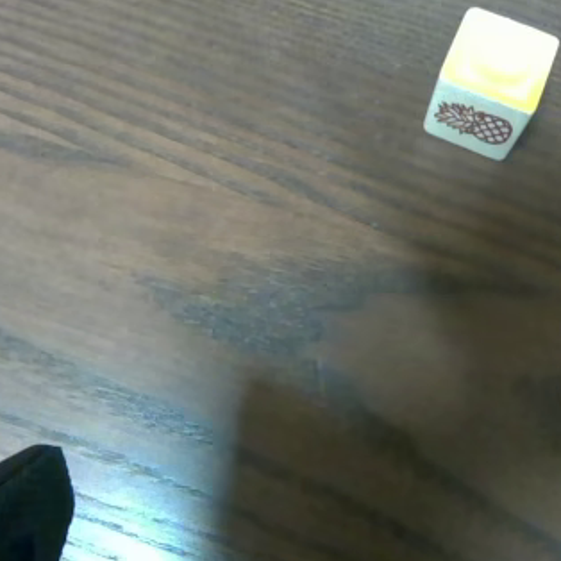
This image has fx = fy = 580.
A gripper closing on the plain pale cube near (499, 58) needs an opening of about 3 centimeters.
